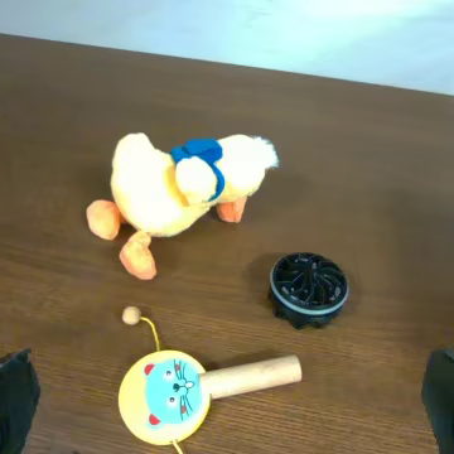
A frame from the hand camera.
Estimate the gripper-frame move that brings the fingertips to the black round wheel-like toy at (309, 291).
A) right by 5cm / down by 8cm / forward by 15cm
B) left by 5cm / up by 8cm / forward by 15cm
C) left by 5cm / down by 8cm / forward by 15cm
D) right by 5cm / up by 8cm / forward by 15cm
A)
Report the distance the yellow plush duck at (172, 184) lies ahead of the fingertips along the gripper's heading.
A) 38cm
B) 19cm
B)
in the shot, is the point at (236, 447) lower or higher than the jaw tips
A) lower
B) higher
A)
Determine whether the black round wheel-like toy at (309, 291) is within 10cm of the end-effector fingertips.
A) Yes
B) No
B)
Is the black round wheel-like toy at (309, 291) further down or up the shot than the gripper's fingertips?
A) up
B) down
A)
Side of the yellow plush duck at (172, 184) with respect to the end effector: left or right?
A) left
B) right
A)
